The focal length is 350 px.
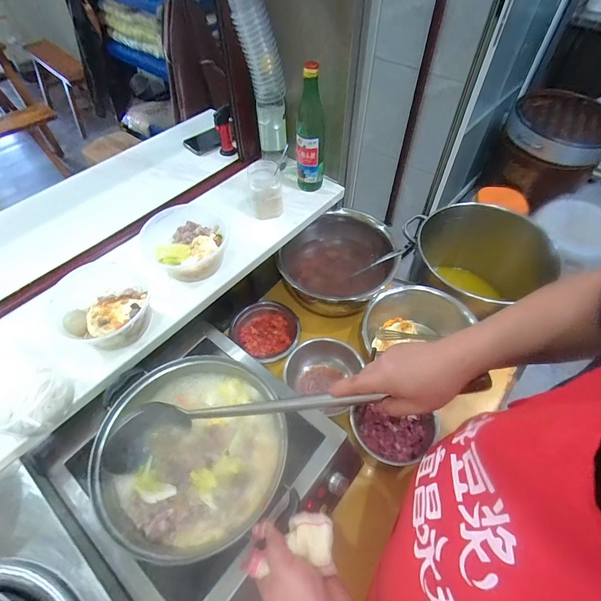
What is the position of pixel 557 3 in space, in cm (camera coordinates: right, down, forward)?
(141.2, -162.8, 192.5)

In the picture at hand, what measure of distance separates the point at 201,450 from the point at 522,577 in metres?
0.432

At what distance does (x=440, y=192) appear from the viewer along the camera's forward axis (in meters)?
2.249

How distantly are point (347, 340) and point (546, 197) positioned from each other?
1.686 m

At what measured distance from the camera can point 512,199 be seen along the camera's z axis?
1859mm

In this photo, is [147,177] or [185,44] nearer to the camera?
[147,177]

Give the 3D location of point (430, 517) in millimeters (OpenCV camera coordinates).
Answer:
(121, 203, 328)

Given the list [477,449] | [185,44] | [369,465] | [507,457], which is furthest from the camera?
[185,44]

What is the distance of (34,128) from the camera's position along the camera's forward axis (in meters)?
2.215

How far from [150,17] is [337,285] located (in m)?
1.873

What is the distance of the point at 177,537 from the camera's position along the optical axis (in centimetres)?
47.8

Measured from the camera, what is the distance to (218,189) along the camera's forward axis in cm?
83.1

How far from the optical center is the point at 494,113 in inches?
81.47

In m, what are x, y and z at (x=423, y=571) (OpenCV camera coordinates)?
(0.108, 0.237, 0.306)

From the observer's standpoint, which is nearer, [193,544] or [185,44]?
[193,544]

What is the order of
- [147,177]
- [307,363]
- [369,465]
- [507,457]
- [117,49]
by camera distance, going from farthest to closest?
[117,49] > [147,177] > [307,363] > [369,465] > [507,457]

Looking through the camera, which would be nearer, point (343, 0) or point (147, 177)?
point (343, 0)

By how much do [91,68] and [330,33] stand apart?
2272 mm

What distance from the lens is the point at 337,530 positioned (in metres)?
0.628

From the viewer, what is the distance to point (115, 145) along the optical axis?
7.083ft

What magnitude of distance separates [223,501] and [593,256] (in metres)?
1.793

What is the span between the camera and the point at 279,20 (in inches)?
29.05

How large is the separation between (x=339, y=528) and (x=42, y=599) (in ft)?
1.437
